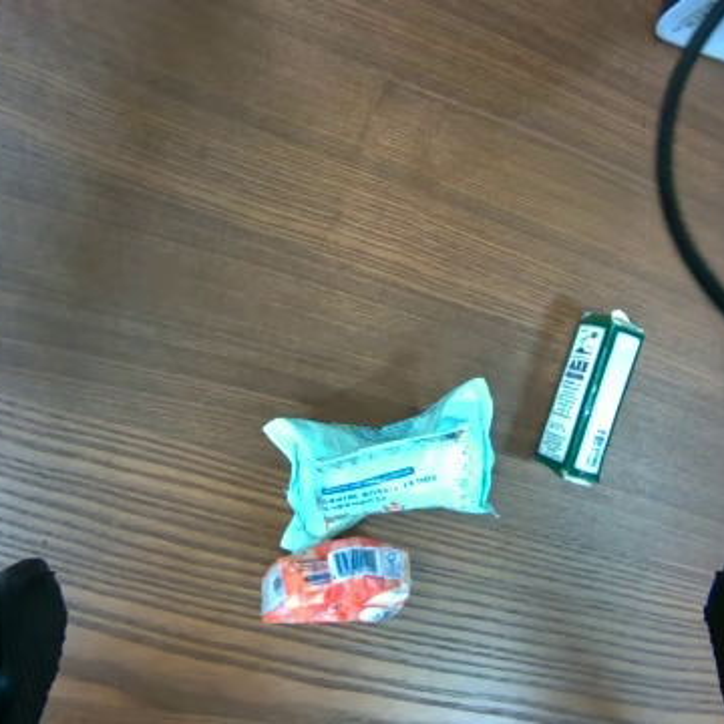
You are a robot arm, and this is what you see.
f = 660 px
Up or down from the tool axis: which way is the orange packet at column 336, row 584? Down.
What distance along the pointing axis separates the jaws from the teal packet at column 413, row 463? Roughly 208 millimeters.
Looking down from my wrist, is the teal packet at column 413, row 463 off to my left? No.
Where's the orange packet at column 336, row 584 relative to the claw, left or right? Left.
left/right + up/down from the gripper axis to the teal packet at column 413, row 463 Right 12 millimeters, down 122 millimeters.
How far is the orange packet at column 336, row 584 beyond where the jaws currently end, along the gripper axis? Roughly 176 millimeters.
